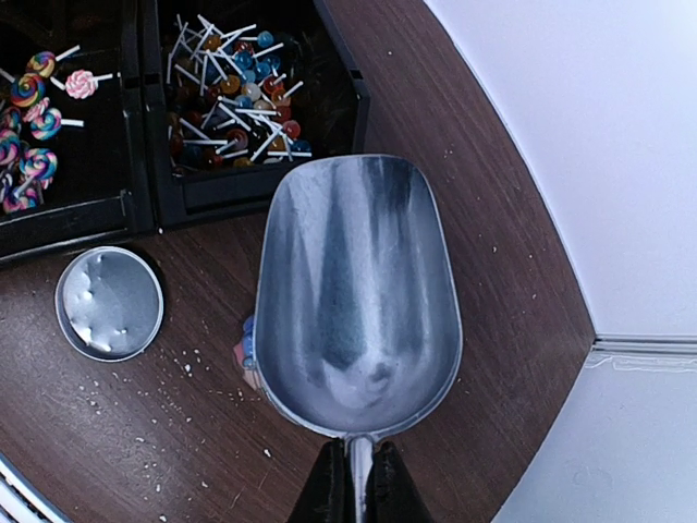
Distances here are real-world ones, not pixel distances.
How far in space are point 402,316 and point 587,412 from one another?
655 millimetres

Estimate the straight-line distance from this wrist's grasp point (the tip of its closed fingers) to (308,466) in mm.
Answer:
263

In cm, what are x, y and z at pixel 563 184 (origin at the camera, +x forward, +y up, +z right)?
(51.3, 11.8, 33.1)

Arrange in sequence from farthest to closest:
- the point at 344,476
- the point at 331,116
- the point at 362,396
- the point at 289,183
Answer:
the point at 331,116 → the point at 289,183 → the point at 362,396 → the point at 344,476

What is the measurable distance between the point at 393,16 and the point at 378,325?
45.1 centimetres

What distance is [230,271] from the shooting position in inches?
11.55

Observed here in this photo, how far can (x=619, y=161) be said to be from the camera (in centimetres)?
42.1

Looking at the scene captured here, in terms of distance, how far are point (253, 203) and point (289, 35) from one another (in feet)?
0.47

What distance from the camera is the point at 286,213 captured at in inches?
5.05

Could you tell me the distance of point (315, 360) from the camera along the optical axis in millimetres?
110

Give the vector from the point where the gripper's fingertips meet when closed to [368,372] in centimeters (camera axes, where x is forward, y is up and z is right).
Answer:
(1.9, 2.0, 0.3)

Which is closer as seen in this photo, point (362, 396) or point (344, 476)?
point (344, 476)

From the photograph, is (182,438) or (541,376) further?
(541,376)

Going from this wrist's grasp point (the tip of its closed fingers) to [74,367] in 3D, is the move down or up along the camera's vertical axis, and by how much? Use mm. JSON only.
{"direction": "down", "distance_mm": 29}

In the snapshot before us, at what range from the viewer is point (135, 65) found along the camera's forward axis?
138mm

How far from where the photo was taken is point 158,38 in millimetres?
145

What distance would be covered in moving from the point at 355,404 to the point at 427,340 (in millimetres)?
30

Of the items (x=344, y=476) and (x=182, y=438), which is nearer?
(x=344, y=476)

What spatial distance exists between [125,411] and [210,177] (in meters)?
0.20

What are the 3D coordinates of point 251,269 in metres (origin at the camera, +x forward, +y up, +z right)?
(0.303, -0.009, -0.087)

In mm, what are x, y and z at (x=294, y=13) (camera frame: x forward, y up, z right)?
(228, 180, -44)

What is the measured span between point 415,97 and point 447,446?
0.42 meters

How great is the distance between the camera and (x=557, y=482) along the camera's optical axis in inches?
18.62

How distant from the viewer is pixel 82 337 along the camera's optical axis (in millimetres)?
227

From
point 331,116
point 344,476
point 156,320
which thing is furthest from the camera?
point 156,320

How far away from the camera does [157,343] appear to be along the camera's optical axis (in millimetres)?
258

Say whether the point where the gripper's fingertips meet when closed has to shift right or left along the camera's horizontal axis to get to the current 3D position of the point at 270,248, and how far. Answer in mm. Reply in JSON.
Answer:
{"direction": "left", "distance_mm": 28}
